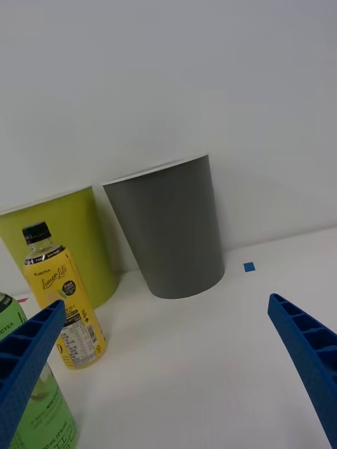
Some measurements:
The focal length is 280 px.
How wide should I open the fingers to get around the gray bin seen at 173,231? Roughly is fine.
about 168 mm

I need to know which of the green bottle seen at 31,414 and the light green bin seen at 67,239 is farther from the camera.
the light green bin

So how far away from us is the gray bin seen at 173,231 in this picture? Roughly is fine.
about 449 mm

